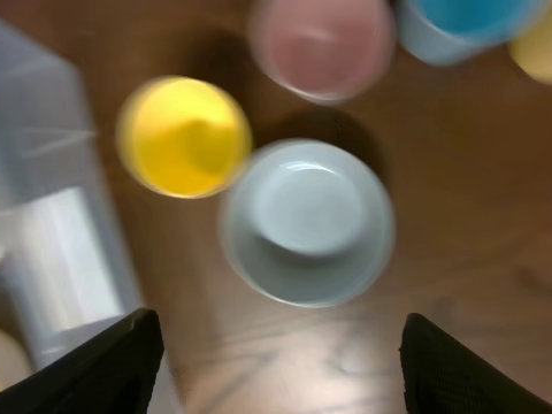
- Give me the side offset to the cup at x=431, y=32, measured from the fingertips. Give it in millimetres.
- That's 91 mm to the right.
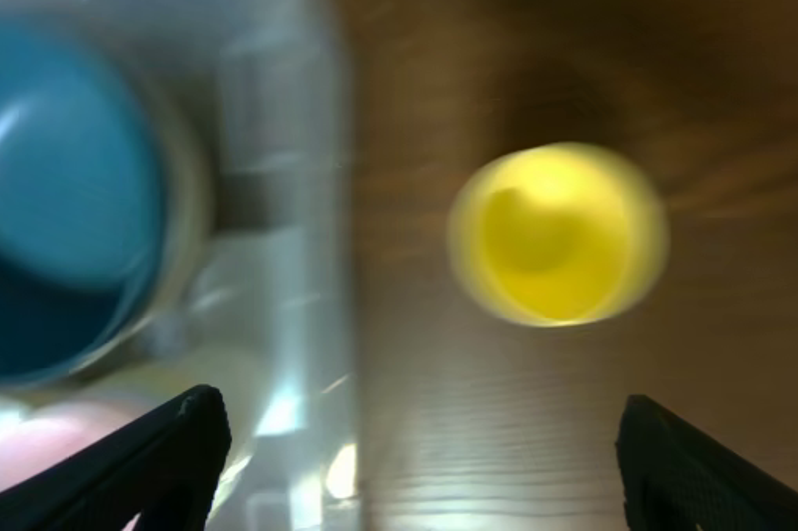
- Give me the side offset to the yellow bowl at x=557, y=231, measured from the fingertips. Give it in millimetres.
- That's 62 mm to the right.
